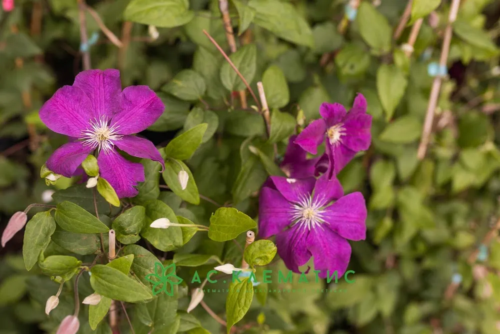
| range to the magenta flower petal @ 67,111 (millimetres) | 487 |
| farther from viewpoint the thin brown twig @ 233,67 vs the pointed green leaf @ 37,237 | thin brown twig |
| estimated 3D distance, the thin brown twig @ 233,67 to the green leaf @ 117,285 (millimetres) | 242 |
